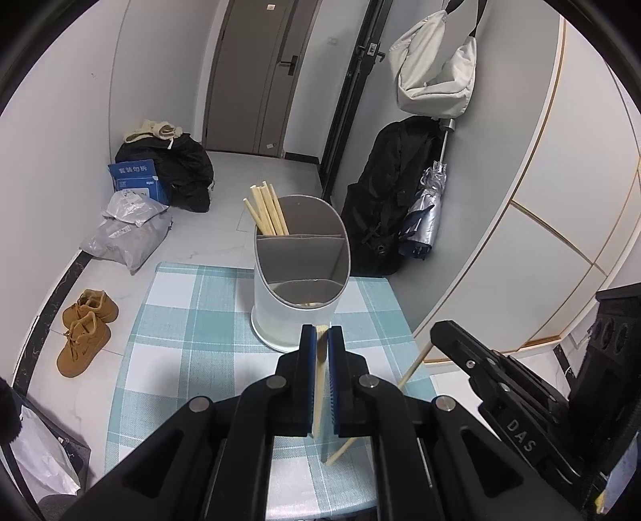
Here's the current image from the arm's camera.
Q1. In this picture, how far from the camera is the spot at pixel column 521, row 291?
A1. 51.5 cm.

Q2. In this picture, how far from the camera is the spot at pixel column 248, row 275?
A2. 41.4 cm.

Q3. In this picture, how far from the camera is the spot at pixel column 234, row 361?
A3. 29.1 cm.

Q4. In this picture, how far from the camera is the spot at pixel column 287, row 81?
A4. 177.6 cm.

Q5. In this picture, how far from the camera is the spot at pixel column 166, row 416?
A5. 20.6 cm.

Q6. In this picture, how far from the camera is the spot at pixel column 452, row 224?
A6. 47.0 cm.

